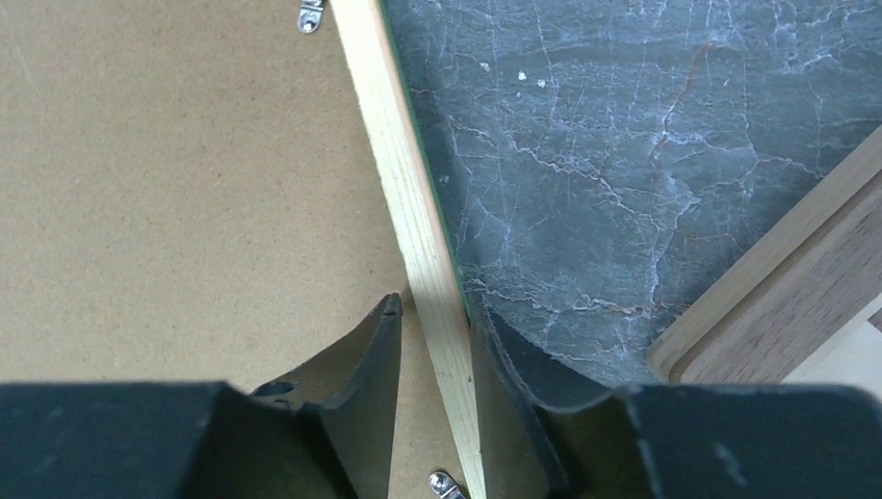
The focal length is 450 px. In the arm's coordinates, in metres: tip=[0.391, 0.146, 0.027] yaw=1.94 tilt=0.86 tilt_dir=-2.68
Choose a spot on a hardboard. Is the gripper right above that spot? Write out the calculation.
Hardboard: pixel (200, 255)
Going straight down, the gripper lands at: (435, 302)
Gap right in the image ≈ -0.085 m
Gap up in the image ≈ 0.016 m
Image right, in the arm's axes = (cos(yaw), sin(yaw)) = (cos(1.94), sin(1.94)) = (-0.361, 0.933)
Image up, in the arm's axes = (-sin(yaw), cos(yaw)) = (-0.933, -0.361)
Move = gap right · image right + gap up · image up = -0.085 · (-0.361, 0.933) + 0.016 · (-0.933, -0.361) = (0.016, -0.085) m
New position = tip + move = (0.391, 0.146) + (0.016, -0.085) = (0.407, 0.061) m
Distance to move = √(0.016² + (-0.085)²) = 0.086 m
Lined up (within 0.02 m)? 0.086 ≥ 0.02, so no
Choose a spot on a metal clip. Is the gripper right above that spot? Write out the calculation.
Metal clip: pixel (307, 25)
Going straight down, the gripper lands at: (435, 302)
Gap right in the image ≈ -0.045 m
Gap up in the image ≈ 0.096 m
Image right, in the arm's axes = (cos(yaw), sin(yaw)) = (cos(1.94), sin(1.94)) = (-0.361, 0.933)
Image up, in the arm's axes = (-sin(yaw), cos(yaw)) = (-0.933, -0.361)
Move = gap right · image right + gap up · image up = -0.045 · (-0.361, 0.933) + 0.096 · (-0.933, -0.361) = (-0.073, -0.077) m
New position = tip + move = (0.391, 0.146) + (-0.073, -0.077) = (0.318, 0.069) m
Distance to move = √((-0.073)² + (-0.077)²) = 0.106 m
Lined up (within 0.02 m)? 0.106 ≥ 0.02, so no
